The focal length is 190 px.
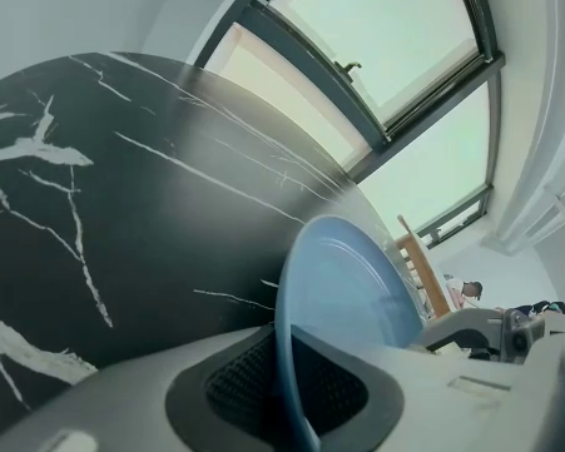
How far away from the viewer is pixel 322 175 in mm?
375

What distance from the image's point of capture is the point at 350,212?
363mm

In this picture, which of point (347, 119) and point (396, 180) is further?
point (396, 180)

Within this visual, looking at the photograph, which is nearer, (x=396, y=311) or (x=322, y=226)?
(x=322, y=226)

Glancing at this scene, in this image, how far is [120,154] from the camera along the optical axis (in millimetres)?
103

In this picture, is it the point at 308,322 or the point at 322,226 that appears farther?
the point at 322,226

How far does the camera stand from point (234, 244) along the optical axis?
130 millimetres

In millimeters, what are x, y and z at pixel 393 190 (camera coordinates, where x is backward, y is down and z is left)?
(-1262, -261, -807)

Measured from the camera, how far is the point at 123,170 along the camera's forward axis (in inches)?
3.89

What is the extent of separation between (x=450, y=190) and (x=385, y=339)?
6.531 feet

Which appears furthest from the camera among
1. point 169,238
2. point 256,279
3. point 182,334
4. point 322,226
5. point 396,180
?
point 396,180

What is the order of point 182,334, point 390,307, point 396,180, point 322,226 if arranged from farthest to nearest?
point 396,180
point 390,307
point 322,226
point 182,334

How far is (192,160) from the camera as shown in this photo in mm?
148

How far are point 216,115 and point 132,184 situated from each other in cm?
17.3

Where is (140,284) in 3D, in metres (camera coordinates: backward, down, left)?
(-0.075, 0.028, 0.068)

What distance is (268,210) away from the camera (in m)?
0.180

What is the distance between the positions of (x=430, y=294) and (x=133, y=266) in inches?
45.17

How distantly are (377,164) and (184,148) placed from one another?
103.5 cm

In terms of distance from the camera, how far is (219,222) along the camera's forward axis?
0.433 ft

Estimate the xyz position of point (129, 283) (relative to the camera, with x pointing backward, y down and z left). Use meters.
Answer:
(-0.072, 0.026, 0.072)

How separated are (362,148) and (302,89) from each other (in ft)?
1.521

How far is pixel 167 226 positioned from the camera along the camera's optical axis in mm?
103

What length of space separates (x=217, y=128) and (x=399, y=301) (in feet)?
1.022
